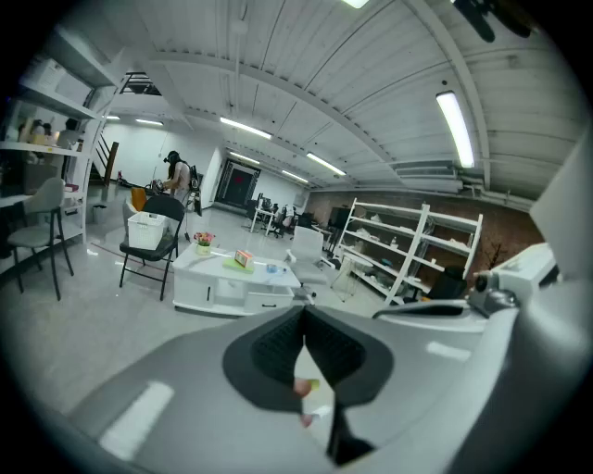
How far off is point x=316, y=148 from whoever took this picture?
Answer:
3.439 meters
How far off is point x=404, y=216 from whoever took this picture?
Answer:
2.896 meters
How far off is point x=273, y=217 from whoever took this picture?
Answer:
4.730 meters
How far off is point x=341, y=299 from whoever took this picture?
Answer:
2.025 meters
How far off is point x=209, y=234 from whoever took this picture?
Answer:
1.045 meters
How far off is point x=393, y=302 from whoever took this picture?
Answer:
2.267 meters
